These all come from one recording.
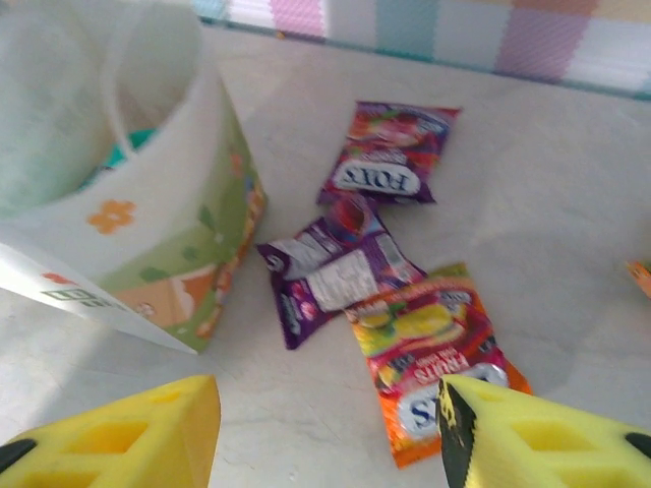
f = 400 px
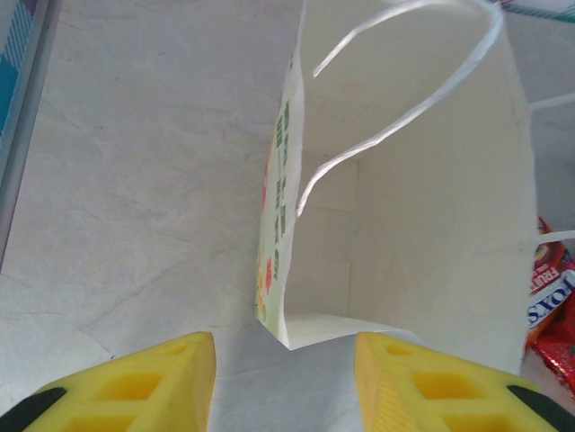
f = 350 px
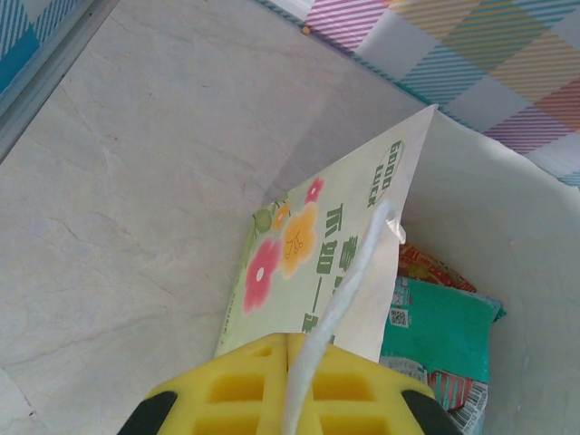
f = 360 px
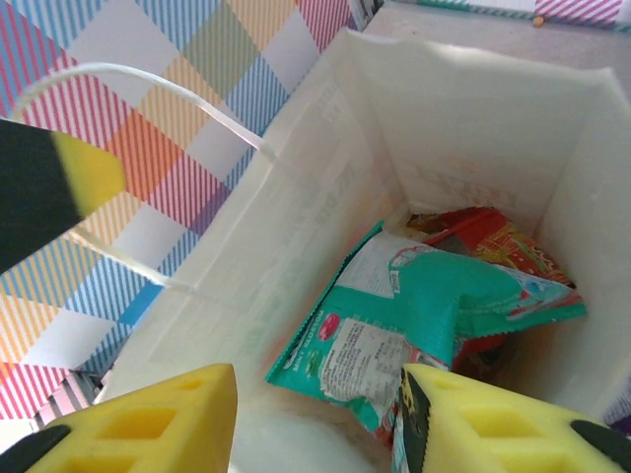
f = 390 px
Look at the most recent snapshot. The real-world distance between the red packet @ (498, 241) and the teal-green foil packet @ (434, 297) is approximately 82 millimetres.
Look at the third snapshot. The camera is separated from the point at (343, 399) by 71 millimetres.
